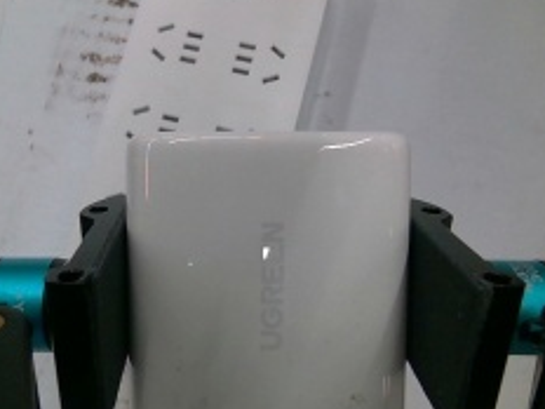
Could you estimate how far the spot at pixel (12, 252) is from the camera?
Approximately 24.2 centimetres.

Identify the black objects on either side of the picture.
They are the jaws of a gripper, pressed against the sides of the item between them.

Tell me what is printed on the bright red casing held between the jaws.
The casing held between the jaws is white, not red, and it has UGREEN printed on it.

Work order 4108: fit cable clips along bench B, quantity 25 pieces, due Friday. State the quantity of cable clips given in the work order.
25 pieces

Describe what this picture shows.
A glossy white UGREEN-branded device is held between two black gripper jaws with teal parts behind them, above a pale surface with small dark dashes and brownish marks.

